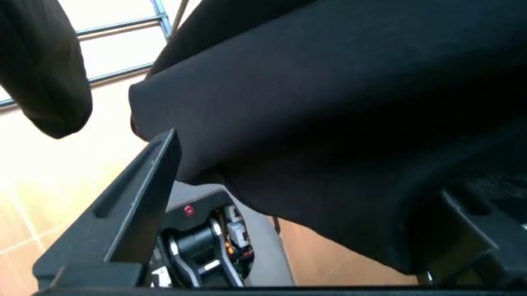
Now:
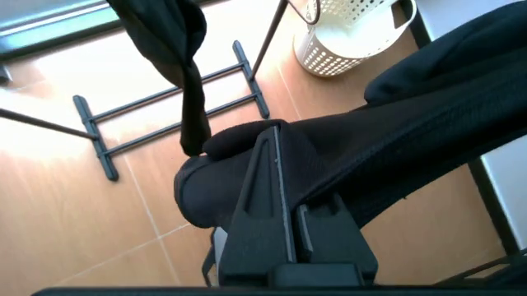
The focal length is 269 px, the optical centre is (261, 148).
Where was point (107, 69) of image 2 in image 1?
out of view
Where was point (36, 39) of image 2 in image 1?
out of view
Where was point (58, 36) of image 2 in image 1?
out of view
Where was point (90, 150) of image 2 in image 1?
out of view
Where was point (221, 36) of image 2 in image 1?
out of view
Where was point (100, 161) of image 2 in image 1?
out of view
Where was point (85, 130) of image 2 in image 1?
out of view
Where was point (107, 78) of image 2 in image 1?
out of view
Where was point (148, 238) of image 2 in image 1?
[15, 241]
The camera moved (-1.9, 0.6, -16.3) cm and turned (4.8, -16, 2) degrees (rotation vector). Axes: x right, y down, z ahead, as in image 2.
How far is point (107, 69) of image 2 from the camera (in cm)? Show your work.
Match in image 1: out of view, so can't triangulate
Depth ≈ 115.6 cm
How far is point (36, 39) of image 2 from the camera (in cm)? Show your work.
Match in image 1: out of view, so can't triangulate
Depth ≈ 108.9 cm
